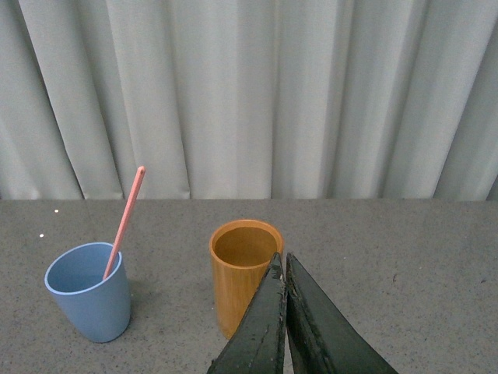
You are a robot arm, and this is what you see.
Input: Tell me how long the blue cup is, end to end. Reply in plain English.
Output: About 0.119 metres, I think.
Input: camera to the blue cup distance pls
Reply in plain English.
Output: The blue cup sits about 0.333 metres away.
